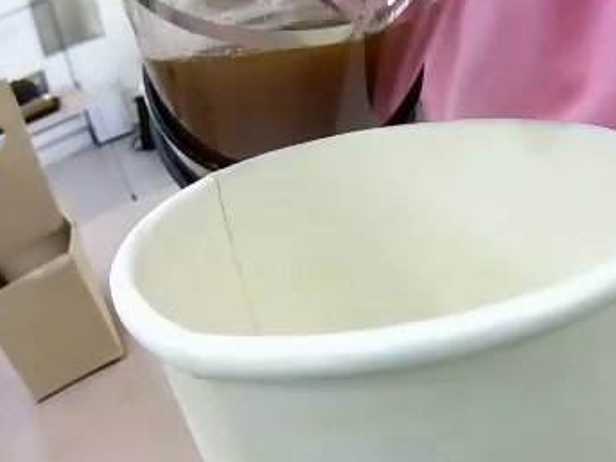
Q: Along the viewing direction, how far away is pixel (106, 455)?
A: 0.382 m.
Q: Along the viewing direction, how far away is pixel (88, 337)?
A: 0.471 m.
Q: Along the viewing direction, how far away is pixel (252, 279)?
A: 0.130 m.
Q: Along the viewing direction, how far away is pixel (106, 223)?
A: 0.792 m.
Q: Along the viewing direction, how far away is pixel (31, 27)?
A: 5.449 m.
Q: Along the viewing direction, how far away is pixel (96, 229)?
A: 0.784 m.
